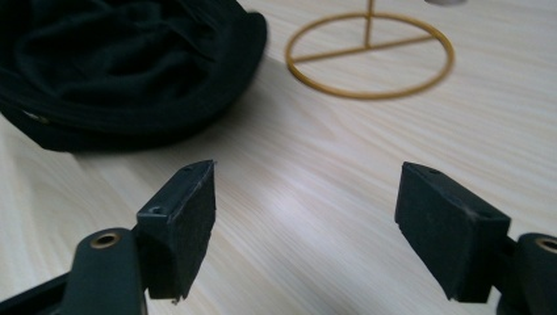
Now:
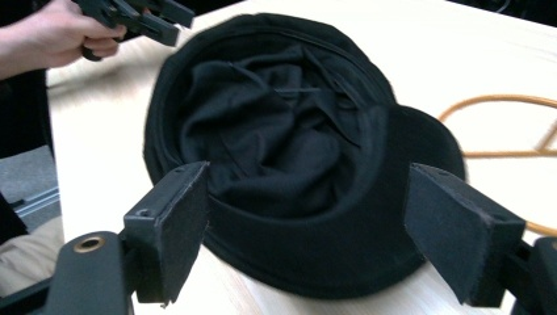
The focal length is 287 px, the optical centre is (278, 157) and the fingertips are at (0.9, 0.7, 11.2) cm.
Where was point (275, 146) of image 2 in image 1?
[127, 64]
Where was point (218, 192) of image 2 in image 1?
[57, 93]
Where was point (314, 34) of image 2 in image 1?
out of view
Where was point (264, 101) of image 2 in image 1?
[110, 21]
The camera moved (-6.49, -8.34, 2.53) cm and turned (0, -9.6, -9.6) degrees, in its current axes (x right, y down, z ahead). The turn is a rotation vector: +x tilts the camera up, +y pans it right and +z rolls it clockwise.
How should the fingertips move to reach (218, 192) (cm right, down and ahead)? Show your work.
In image 1: (57, 93)
Lens distortion: small
Without the rotation = (57, 93) rotated by (0, 9.6, 9.6) degrees = (137, 71)
Parallax in y = 71 - 192 = -121 px
Pixels from centre = 71 - 157 = -86 px
Depth = (focal length * move down - pixels from centre * move ahead) / parallax = (287 * (-8.34) - (-86) * 2.53) / (-121) = (-2393.58 - (-217.58)) / (-121) = -2176 / (-121) = 18.0 cm
Right of the camera = (x - centre x) * depth / focal length = (218 - 278) * 18.0 / 287 = -3.8 cm
Down from the camera = (y - centre y) * depth / focal length = (192 - 157) * 18.0 / 287 = 2.2 cm
From the fingertips = (right, down, depth) - fingertips = (-3.8, 2.2, 18.0) - (0.9, 0.7, 11.2) = (-4.7, 1.5, 6.8) cm
Between the fingers? no
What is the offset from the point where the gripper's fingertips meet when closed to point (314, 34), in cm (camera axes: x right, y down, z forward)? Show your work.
In image 1: out of view, so can't triangulate
Depth by eye ≈ 28.3 cm
Right of the camera = (x - centre x) * depth / focal length = (314 - 278) * 28.3 / 287 = 3.5 cm
Down from the camera = (y - centre y) * depth / focal length = (34 - 157) * 28.3 / 287 = -12.1 cm
From the fingertips = (right, down, depth) - fingertips = (3.5, -12.1, 28.3) - (0.9, 0.7, 11.2) = (2.6, -12.8, 17.1) cm
Between the fingers? no
